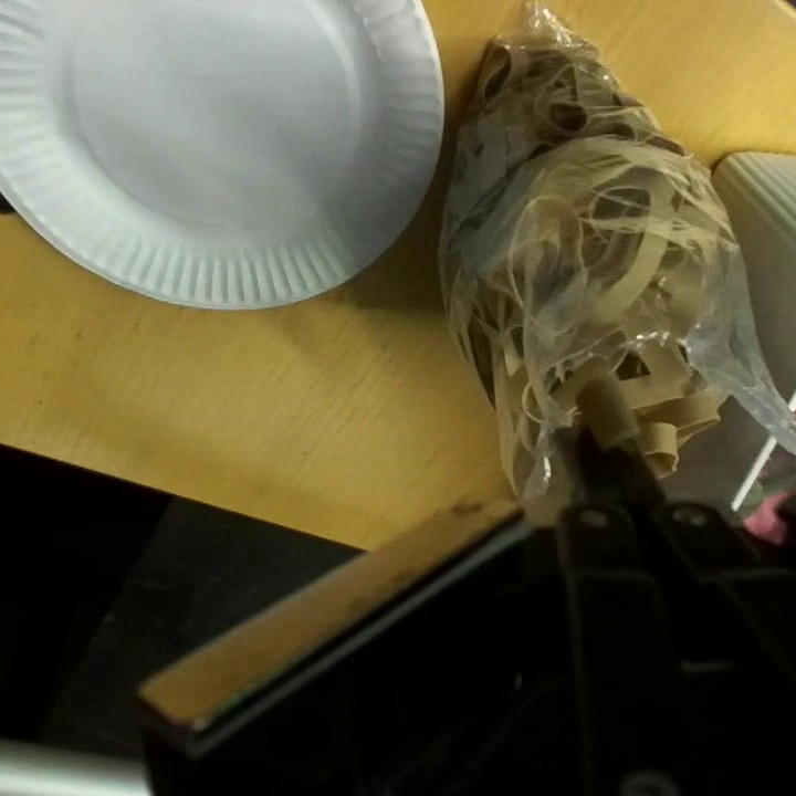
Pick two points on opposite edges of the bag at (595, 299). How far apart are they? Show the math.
Physical size ≈ 12.3 cm
Opposite edges: (468, 363), (733, 232)
Size in pixels = √((733 - 468)² + (363 - 232)²) = 296 px
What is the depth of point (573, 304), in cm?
30.1
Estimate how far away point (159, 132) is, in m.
0.403
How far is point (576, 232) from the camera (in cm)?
30.8
